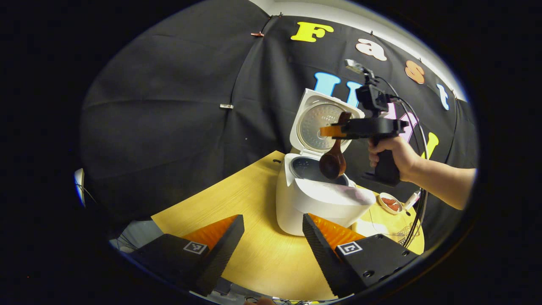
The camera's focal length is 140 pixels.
Prompt: What distance is the lid at (323, 122) from the camera at?
(A) 65.7 centimeters (B) 43.6 centimeters
Response: B

Prompt: What distance is the dark inner pot at (311, 169) from the camera at?
(A) 50.3 centimeters (B) 74.1 centimeters
Response: A

Prompt: What distance is the point at (269, 187) from the camera at?
(A) 50.3 centimeters (B) 23.3 centimeters
Response: A

Prompt: What distance is the point at (321, 174) from the camera at?
(A) 24.8 centimeters (B) 12.5 centimeters (C) 6.3 centimeters (D) 49.2 centimeters
Response: D

Prompt: What distance is the wooden table at (237, 203) from the camera at?
(A) 117.2 centimeters (B) 38.1 centimeters (C) 205.6 centimeters (D) 66.8 centimeters
Response: B

Prompt: What distance is the point at (211, 172) from the camera at?
(A) 147.3 centimeters (B) 94.4 centimeters (C) 358.6 centimeters (D) 229.8 centimeters
Response: B

Prompt: Is the point at (210, 114) more distant from the camera than 100 centimeters?
(A) Yes (B) No
Response: B

